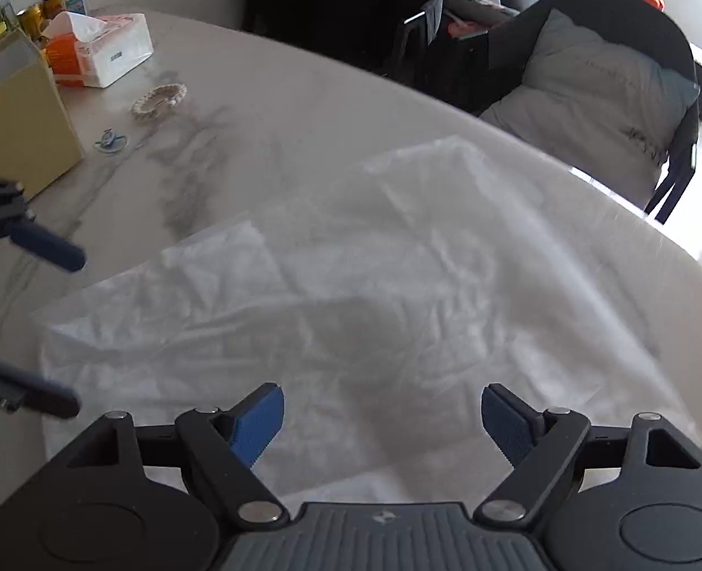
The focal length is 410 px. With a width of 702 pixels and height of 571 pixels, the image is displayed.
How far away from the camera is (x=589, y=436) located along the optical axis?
7.8 cm

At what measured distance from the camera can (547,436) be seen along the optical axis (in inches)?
3.04

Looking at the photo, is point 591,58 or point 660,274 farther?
point 591,58

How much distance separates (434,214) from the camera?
0.288m

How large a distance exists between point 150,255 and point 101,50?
349mm

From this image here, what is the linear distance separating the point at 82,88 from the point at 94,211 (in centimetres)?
29.4

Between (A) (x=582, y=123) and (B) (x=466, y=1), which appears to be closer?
(A) (x=582, y=123)

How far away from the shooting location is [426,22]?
2.829 ft

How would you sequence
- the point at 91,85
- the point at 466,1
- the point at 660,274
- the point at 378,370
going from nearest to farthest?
the point at 378,370
the point at 660,274
the point at 91,85
the point at 466,1

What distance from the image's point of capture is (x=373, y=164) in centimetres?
31.8

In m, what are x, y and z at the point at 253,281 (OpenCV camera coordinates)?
(-0.061, -0.003, 0.254)

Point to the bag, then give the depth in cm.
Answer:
(379, 297), 24.8 cm

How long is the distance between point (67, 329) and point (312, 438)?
0.598 ft

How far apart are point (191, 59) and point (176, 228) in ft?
1.027

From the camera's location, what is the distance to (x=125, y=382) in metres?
0.211

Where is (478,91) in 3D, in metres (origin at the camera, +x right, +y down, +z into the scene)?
(0.299, -0.469, 0.884)

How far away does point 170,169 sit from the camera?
1.055 feet

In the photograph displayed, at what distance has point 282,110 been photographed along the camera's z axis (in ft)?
1.201
